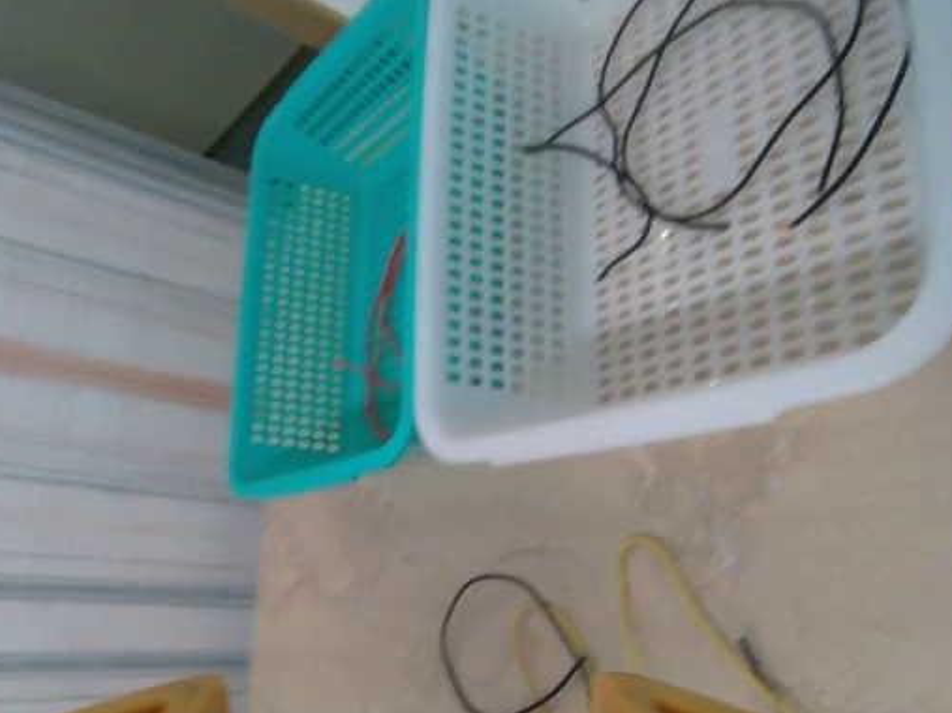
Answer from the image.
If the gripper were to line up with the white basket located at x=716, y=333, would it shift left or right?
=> I'm going with right.
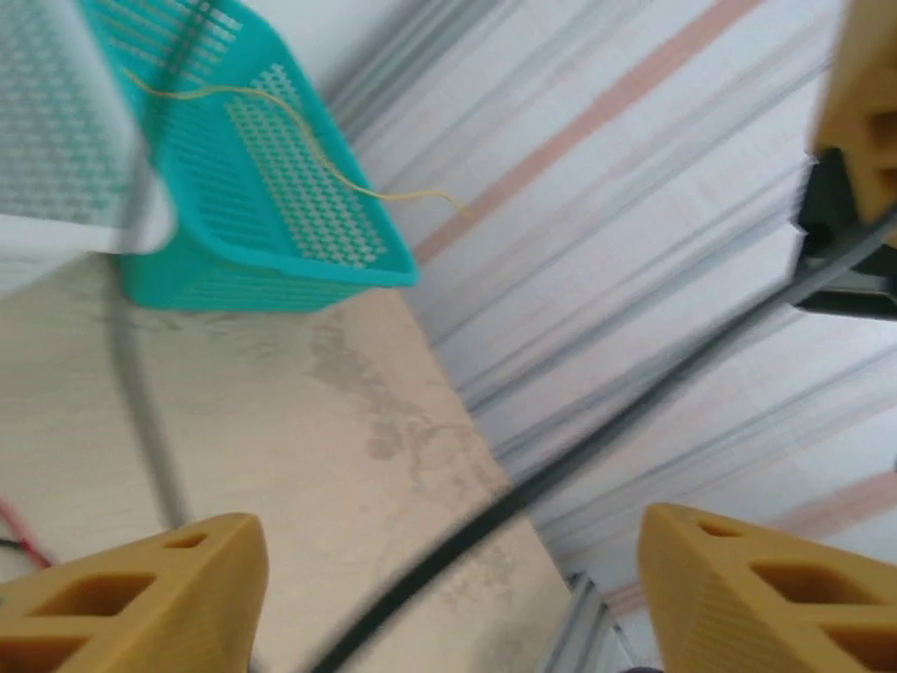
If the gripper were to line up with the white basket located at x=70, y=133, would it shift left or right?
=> I'm going with left.
